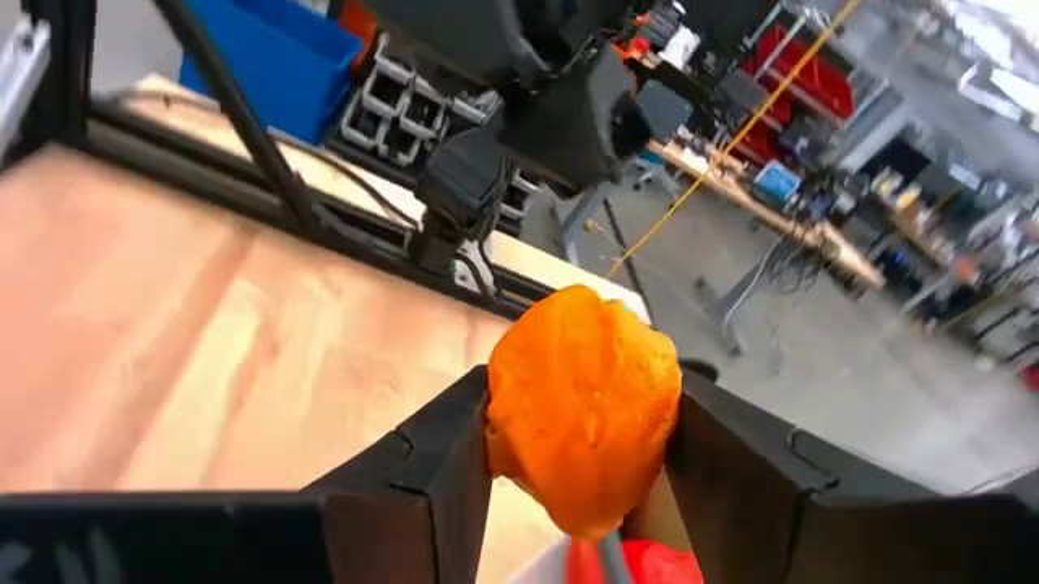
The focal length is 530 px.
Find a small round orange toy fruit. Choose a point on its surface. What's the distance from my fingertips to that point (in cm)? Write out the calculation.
Where the fingertips would meet: at (572, 383), depth ≈ 10.9 cm
Small round orange toy fruit: at (582, 367), depth ≈ 8.7 cm
Forward = object depth - fingertip depth = 8.7 - 10.9 = -2.2 cm
Right of the fingertips ≈ -0.1 cm
Down from the fingertips ≈ -0.6 cm
Straight-line distance = √(forward² + right² + down²) = √((-2.2)² + (-0.1)² + (-0.6)²) = 2.3 cm
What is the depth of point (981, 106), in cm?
456.3
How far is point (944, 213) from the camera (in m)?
4.817
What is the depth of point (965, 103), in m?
4.624
